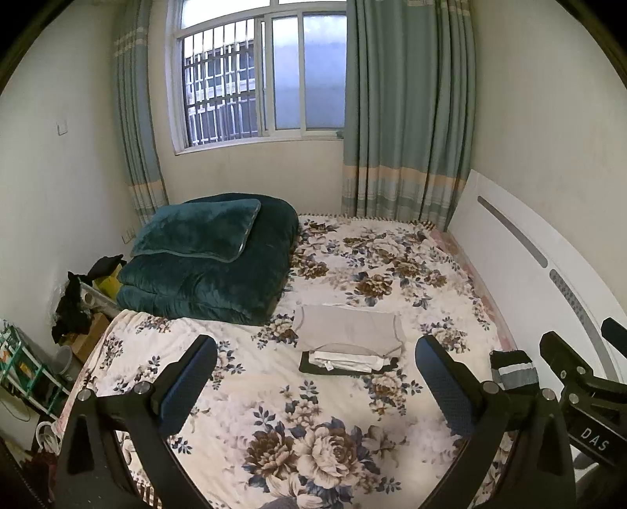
**I'd like to know the distance between the spot at (361, 420) and the spot at (139, 221).
(a) 525.3 centimeters
(b) 344.8 centimeters
(c) 226.4 centimeters**
c

**I'd like to know the distance between the spot at (332, 207) and the spot at (424, 131).
(a) 80.7 centimeters
(b) 157.1 centimeters**
a

**I'd like to know the distance between the spot at (328, 246) and the spot at (316, 161).
(a) 13.3 centimeters
(b) 29.2 centimeters
(c) 63.9 centimeters
(d) 140.1 centimeters**
c

**Which one is closer to the lens, the spot at (328, 246) or the spot at (332, 207), in this image?
(a) the spot at (328, 246)
(b) the spot at (332, 207)**
a

**Camera-to-spot at (424, 131) range?
(a) 59.4 centimeters
(b) 118.9 centimeters
(c) 238.1 centimeters**
b

**Is the spot at (361, 420) nearer the camera than the spot at (316, 161), or is it the reverse?
(a) the spot at (316, 161)
(b) the spot at (361, 420)**
b

**What's the depth of the spot at (139, 221) in this frame?
(a) 287.1 centimeters
(b) 466.0 centimeters
(c) 109.0 centimeters
(d) 176.9 centimeters**
d

